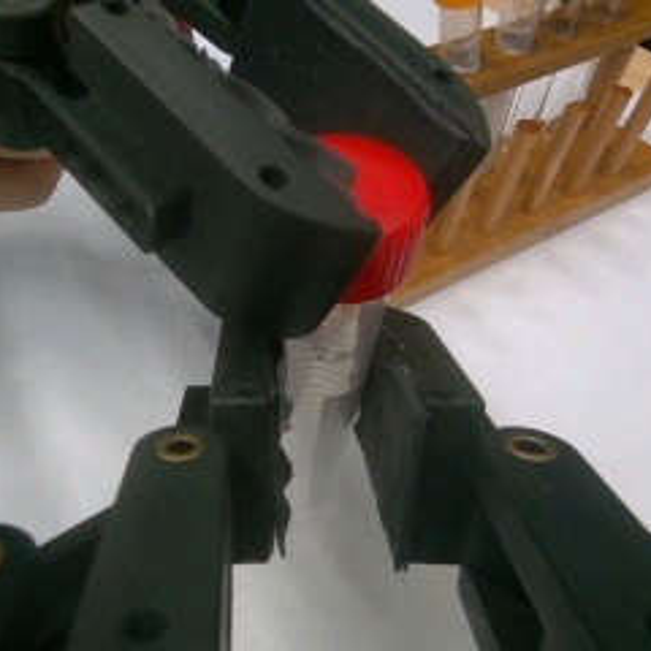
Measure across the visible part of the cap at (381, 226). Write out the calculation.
True span ≈ 2.2 cm
Endpoints: (370, 138), (390, 289)
Apparent span = √((390 - 370)² + (289 - 138)²) = 152 px
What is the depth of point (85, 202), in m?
0.325
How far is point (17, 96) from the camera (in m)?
0.076
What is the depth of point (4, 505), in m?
0.216
